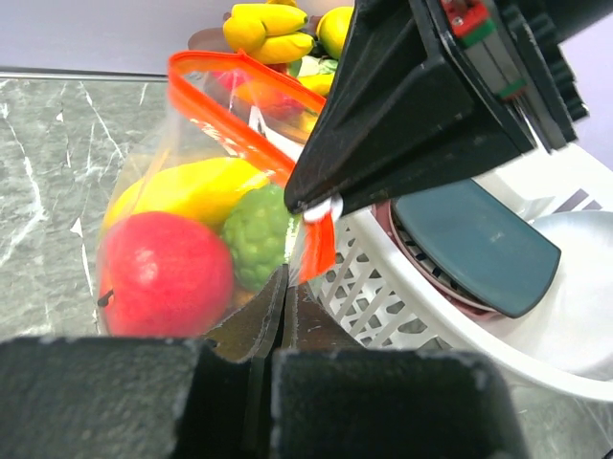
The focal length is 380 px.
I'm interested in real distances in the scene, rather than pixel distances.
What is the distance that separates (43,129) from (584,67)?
0.738m

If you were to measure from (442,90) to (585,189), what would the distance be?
515 millimetres

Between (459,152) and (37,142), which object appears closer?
(459,152)

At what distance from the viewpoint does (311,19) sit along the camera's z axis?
0.670 meters

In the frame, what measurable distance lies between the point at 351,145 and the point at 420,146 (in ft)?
0.074

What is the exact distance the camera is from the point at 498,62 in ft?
0.318

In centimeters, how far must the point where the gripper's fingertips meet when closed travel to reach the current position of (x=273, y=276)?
1.8

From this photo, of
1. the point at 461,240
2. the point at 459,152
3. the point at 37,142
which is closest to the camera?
the point at 459,152

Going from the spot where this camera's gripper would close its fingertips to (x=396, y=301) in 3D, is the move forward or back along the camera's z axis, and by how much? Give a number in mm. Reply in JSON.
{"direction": "forward", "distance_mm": 137}

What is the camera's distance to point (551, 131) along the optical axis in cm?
12.4

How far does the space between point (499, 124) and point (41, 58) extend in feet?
2.215

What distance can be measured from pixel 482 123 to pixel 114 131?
1.660ft

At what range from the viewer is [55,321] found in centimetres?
32.2

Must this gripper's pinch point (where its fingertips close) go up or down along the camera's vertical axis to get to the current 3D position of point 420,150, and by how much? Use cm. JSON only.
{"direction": "up", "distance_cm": 4.5}

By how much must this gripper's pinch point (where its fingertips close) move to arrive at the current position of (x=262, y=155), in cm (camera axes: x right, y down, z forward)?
(-1.5, -5.6, 3.7)

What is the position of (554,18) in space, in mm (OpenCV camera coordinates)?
(70, -60, 104)

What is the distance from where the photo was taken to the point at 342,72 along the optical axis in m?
0.144

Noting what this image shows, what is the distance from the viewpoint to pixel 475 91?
102 millimetres

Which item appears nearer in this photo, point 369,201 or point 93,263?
point 369,201

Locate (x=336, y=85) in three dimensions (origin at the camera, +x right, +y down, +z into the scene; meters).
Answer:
(0.012, -0.057, 0.145)

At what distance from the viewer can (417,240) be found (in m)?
0.389

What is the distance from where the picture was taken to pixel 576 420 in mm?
411

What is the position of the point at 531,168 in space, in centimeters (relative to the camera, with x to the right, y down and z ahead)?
(31.6, -8.8, 51.9)

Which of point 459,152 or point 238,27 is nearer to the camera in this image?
point 459,152

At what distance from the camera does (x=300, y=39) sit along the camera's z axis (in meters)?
0.457

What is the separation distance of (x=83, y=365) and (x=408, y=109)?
0.102 metres

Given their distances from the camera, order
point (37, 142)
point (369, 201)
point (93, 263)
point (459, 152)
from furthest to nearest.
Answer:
point (37, 142), point (93, 263), point (369, 201), point (459, 152)
